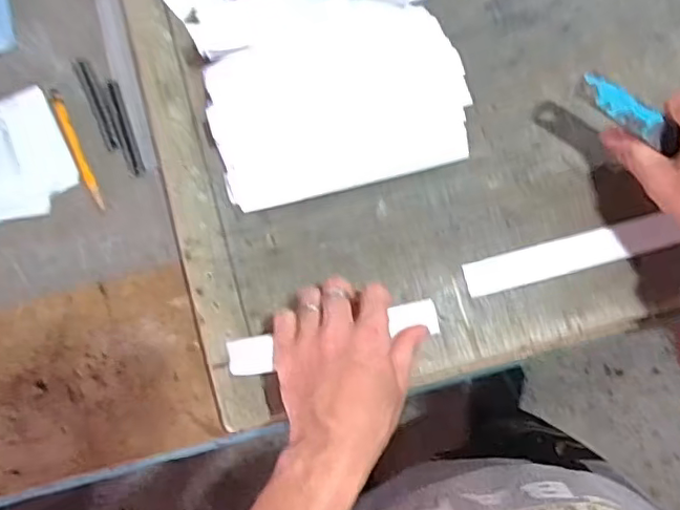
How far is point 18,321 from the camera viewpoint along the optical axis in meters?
0.500

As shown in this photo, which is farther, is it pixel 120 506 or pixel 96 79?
pixel 120 506

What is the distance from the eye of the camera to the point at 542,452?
555 mm

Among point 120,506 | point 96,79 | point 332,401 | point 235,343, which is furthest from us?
point 120,506

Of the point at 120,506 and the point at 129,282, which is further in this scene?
the point at 120,506

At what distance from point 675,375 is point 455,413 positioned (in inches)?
18.31

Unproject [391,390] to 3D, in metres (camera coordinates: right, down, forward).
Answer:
(0.035, 0.092, 0.401)

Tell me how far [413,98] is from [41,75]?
13.09 inches

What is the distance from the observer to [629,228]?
1.595 ft

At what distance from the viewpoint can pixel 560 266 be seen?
1.599 feet

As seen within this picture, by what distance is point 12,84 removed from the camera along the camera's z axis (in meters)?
0.526

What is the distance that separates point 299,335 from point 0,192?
31.1cm

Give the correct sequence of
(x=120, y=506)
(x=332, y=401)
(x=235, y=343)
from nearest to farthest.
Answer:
(x=332, y=401)
(x=235, y=343)
(x=120, y=506)

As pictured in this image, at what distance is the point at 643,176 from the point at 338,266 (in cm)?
23.1

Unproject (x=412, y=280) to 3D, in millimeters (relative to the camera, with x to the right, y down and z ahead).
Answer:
(59, 21, 487)

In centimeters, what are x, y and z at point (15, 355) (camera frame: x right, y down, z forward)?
(-28.4, 8.7, 49.8)

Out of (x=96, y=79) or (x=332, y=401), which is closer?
(x=332, y=401)

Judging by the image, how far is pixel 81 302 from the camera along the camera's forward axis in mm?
503

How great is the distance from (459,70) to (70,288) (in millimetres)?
378

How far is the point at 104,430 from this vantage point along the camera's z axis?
19.13 inches

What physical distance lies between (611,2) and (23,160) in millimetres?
526

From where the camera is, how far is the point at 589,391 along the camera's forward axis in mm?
1272

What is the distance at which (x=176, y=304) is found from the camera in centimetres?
50.1
